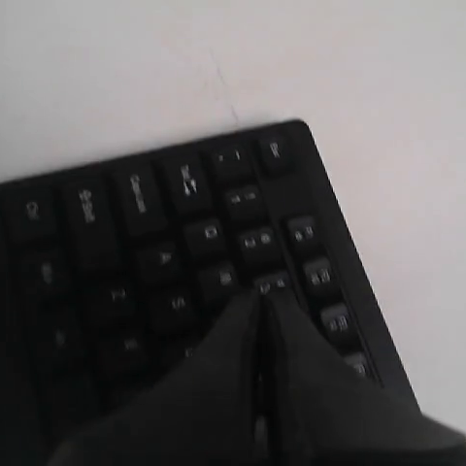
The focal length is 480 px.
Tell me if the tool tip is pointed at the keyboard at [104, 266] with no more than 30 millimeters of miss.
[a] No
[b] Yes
[a] No
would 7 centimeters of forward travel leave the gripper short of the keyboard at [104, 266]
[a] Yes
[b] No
[b] No
